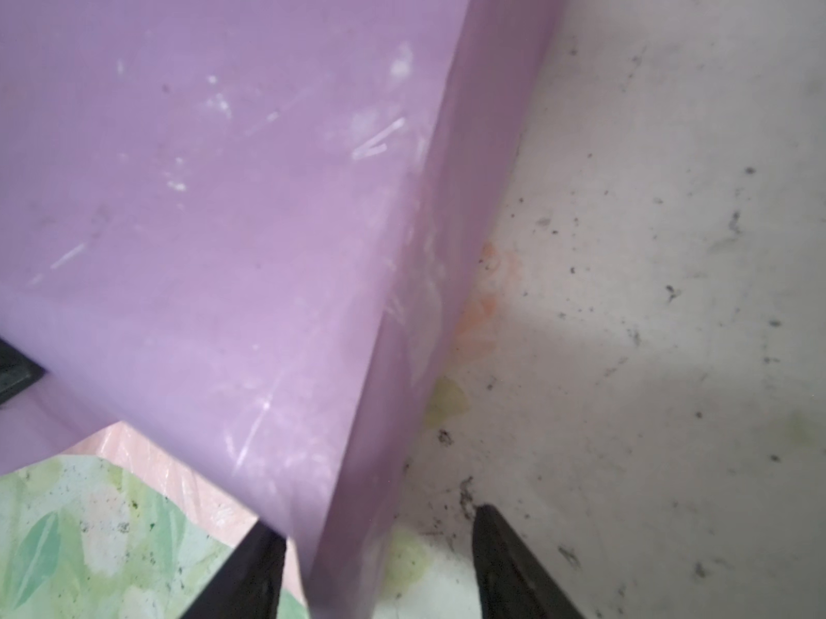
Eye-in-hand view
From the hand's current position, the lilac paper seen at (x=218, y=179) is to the left.
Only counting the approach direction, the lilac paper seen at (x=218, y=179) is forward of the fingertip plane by 9 mm.
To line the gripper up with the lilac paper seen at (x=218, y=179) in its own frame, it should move 29 mm to the left and 82 mm up.
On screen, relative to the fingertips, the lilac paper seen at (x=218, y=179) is higher.
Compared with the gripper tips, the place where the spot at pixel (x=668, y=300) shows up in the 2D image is higher.
